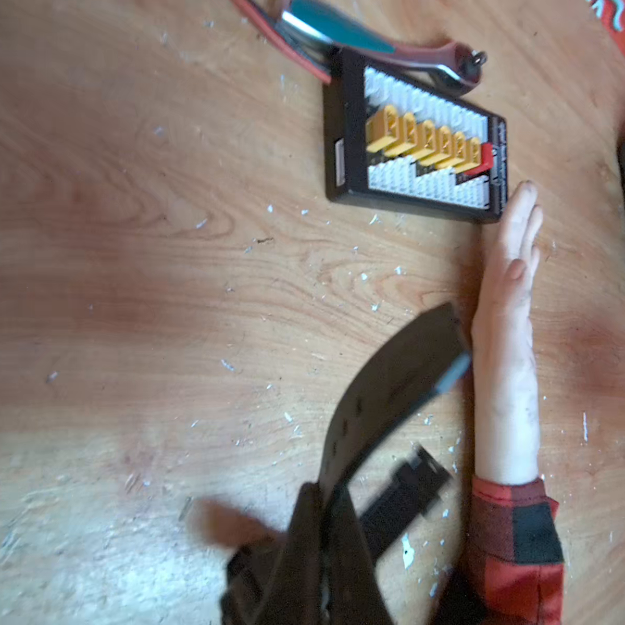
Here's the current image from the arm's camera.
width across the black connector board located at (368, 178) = 7.1 centimetres
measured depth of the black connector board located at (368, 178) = 17.7 centimetres
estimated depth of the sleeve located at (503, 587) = 21.5 centimetres
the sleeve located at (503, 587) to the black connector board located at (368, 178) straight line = 24.2 centimetres
